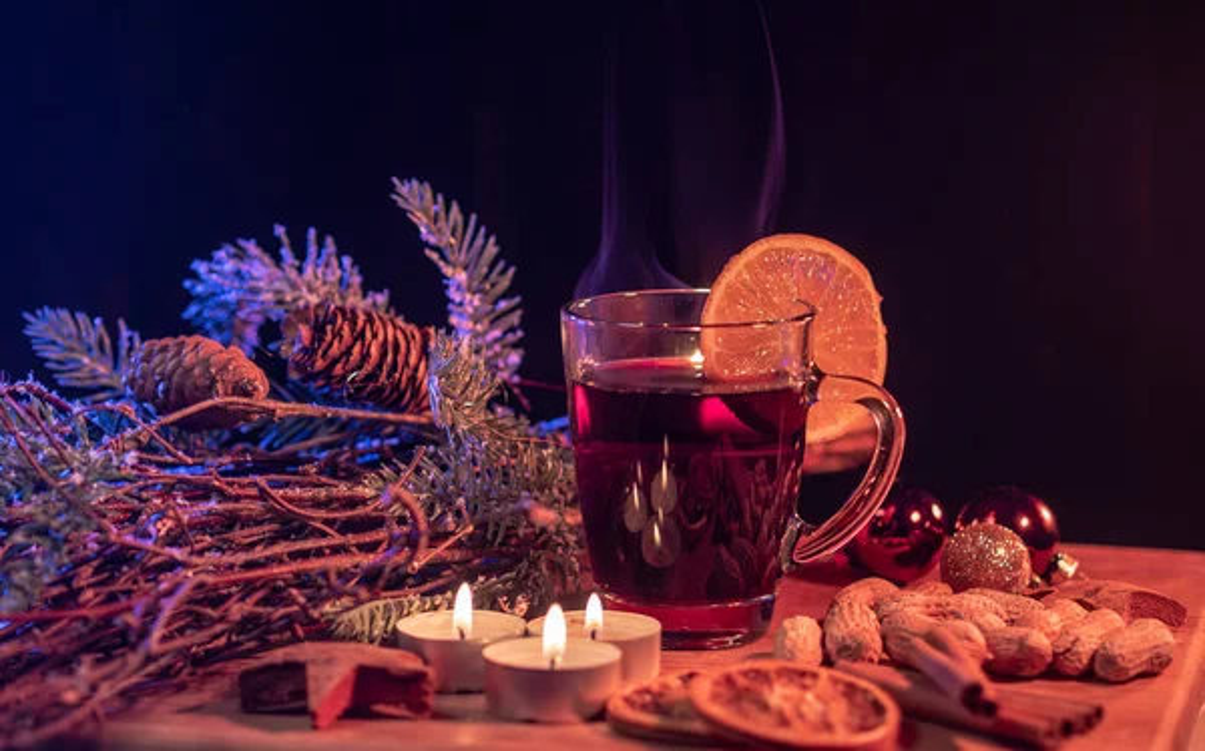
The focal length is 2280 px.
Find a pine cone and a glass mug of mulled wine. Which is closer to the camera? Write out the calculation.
Pine cone: at (360, 356), depth ≈ 81.2 cm
Glass mug of mulled wine: at (701, 458), depth ≈ 70.6 cm
Comparison: 70.6 < 81.2
Closer to the camera: glass mug of mulled wine
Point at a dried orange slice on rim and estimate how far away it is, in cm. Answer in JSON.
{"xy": [786, 298], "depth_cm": 76.3}
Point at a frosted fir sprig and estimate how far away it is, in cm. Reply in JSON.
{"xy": [272, 286], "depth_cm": 84.7}
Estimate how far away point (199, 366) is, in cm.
78.8
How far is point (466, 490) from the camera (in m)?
0.744
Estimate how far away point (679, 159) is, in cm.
85.2
